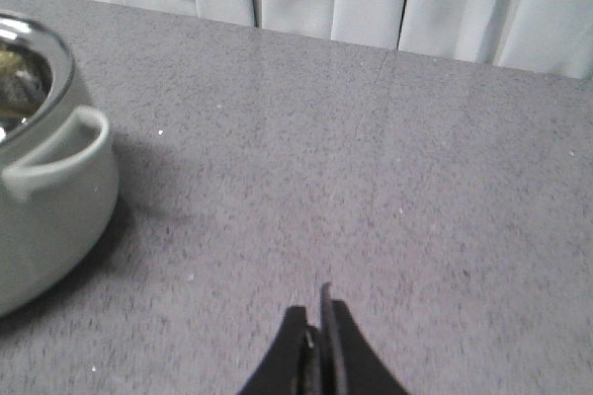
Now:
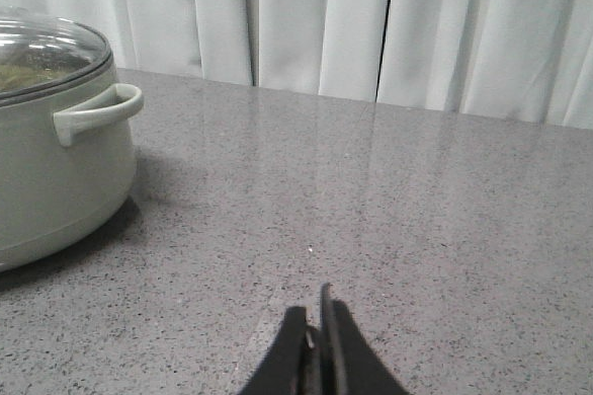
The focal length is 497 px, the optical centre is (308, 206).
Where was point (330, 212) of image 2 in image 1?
[339, 225]
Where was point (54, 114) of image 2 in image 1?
[4, 172]
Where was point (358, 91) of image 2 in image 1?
[377, 36]
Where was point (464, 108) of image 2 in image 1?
[500, 60]
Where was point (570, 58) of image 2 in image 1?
out of view
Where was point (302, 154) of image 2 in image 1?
[309, 135]
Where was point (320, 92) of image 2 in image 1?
[333, 37]
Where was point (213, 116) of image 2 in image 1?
[209, 78]
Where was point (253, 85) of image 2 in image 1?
[256, 26]
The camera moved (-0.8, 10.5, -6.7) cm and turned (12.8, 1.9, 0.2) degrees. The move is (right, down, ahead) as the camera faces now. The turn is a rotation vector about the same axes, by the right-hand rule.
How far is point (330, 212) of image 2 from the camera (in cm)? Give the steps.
In image 1: (339, 225)
Lens distortion: small
Corrected for the turn = (339, 225) rotated by (-12.8, -1.9, -0.2) degrees = (323, 339)
Parallax in y = 339 - 212 = 127 px
Pixels from centre = 339 - 206 = 133 px
Depth = (focal length · move down - pixels from centre · move ahead) / parallax = (497 · 10.5 - 133 · (-6.7)) / 127 = (5218.5 - (-891.1)) / 127 = 6109.6 / 127 = 48.1 cm
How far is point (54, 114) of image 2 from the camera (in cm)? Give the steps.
In image 1: (4, 172)
Lens distortion: small
Corrected for the turn = (4, 172) rotated by (-12.8, -1.9, -0.2) degrees = (-22, 285)
Parallax in y = 285 - 114 = 171 px
Pixels from centre = 285 - 206 = 79 px
Depth = (focal length · move down - pixels from centre · move ahead) / parallax = (497 · 10.5 - 79 · (-6.7)) / 171 = (5218.5 - (-529.3)) / 171 = 5747.8 / 171 = 33.6 cm
